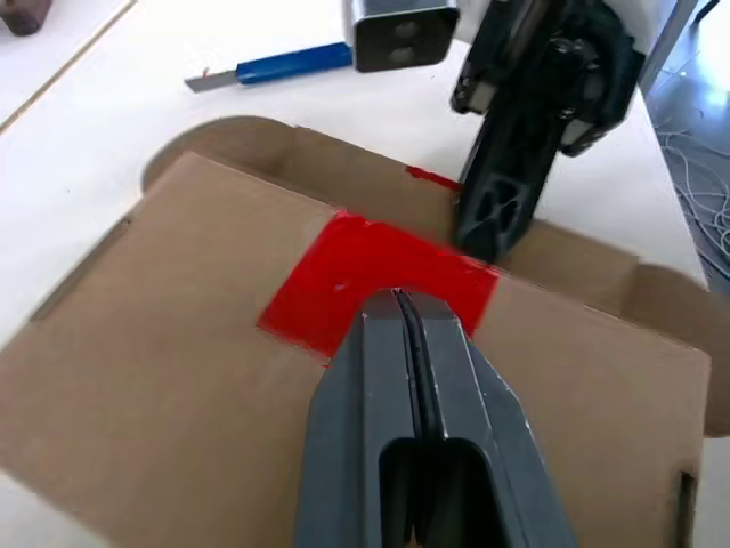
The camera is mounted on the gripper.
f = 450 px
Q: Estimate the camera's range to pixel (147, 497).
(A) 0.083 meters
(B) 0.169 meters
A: A
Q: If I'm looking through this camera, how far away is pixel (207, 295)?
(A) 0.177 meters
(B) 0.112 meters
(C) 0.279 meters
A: B
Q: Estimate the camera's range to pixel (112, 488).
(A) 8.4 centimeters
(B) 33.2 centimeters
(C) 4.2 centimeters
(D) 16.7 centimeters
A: A
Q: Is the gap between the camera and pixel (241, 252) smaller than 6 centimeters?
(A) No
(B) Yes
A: A
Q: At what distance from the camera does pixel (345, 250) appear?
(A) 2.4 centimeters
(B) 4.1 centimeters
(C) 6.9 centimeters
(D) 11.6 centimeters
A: D
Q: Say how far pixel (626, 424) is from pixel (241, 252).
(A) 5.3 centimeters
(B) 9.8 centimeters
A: B
